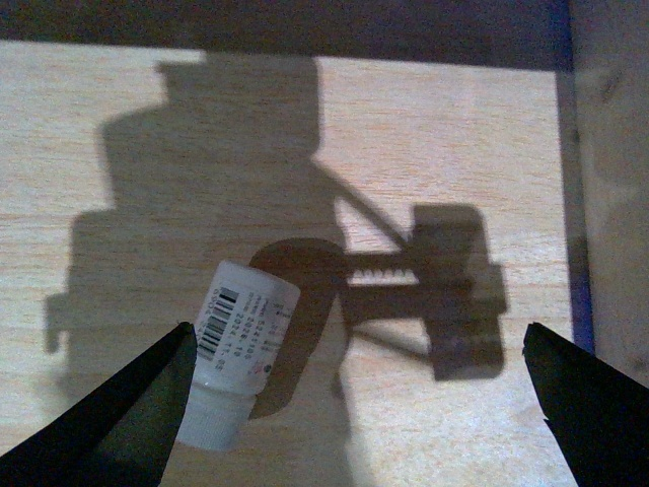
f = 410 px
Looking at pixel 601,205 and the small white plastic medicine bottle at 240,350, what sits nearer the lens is the small white plastic medicine bottle at 240,350.
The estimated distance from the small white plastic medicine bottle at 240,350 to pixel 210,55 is 13 cm.
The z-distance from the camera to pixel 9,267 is 15 cm.
